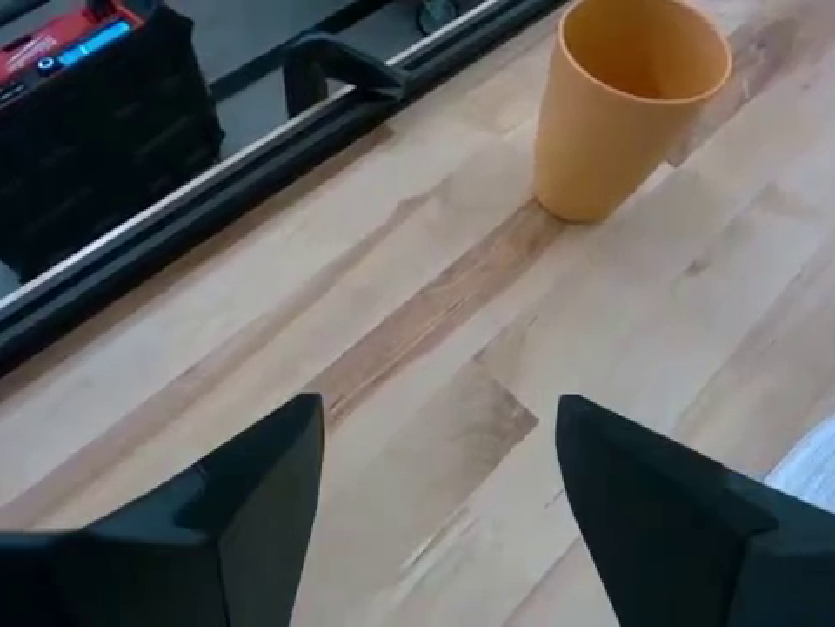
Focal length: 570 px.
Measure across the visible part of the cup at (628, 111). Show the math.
Real span ≈ 6.6 cm
Endpoints: (545, 93), (689, 125)
Span in the image = √((689 − 545)² + (125 − 93)²) = 148 px
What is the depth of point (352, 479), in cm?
26.2
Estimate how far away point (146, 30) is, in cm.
100.8
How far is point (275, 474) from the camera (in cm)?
7.5
